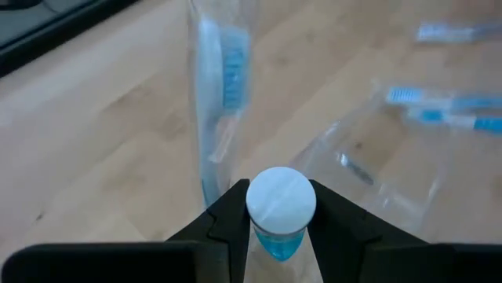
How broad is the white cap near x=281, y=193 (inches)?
I'd estimate 0.9 inches.
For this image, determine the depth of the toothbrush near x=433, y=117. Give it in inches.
The toothbrush near x=433, y=117 sits about 9.6 inches away.
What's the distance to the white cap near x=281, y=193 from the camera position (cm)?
About 8.2 centimeters.
